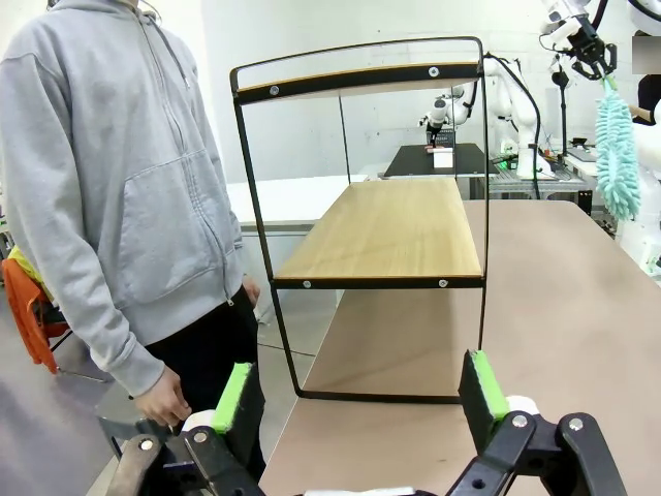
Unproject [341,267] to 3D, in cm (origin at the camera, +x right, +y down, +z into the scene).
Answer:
(0.9, 1.3, 36.0)

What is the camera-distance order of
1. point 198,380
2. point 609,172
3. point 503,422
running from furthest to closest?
point 198,380 → point 609,172 → point 503,422

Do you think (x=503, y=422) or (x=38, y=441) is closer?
(x=503, y=422)

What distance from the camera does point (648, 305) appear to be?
455 millimetres

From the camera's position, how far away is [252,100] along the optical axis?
11.40 inches

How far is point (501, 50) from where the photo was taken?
271.8 cm

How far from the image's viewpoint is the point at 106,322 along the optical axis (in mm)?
465

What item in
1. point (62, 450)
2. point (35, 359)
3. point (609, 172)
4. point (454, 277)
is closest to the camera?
point (454, 277)

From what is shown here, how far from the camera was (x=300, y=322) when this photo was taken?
84.17 inches

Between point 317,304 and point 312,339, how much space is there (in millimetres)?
367

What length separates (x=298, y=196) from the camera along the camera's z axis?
1338 mm

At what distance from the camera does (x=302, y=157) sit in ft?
10.381

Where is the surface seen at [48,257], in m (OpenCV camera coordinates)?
(-0.384, 0.006, 0.403)

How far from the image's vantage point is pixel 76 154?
43.7 cm

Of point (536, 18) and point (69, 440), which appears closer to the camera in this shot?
point (69, 440)

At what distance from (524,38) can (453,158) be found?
187.4 cm

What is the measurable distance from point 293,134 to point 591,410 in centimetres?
299.5

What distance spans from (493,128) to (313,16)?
191.2cm

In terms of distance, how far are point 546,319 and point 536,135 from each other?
1.646 m

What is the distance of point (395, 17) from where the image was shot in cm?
282.6

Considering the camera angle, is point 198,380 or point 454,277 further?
point 198,380

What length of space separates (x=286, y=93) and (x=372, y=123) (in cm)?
331.2

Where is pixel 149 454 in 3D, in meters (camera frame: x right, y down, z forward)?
(-0.049, 0.054, 0.082)
